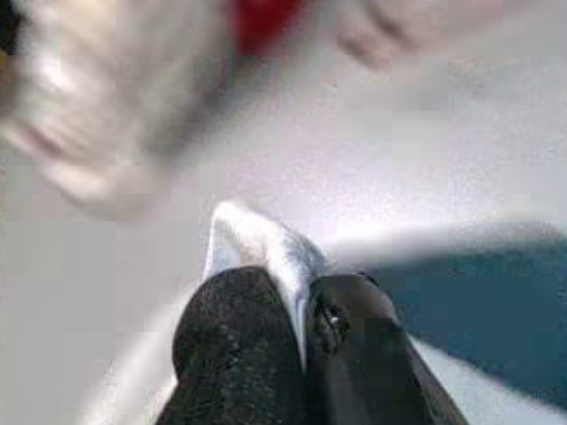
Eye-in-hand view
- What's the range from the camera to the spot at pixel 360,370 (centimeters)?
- About 6.7cm
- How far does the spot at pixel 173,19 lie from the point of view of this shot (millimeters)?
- About 510mm
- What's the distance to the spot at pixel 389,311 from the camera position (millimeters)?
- About 80mm
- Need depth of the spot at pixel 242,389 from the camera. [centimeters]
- About 6.4cm
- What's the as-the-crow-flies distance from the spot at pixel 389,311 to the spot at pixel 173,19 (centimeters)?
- About 46.5cm
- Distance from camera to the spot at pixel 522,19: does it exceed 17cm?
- Yes
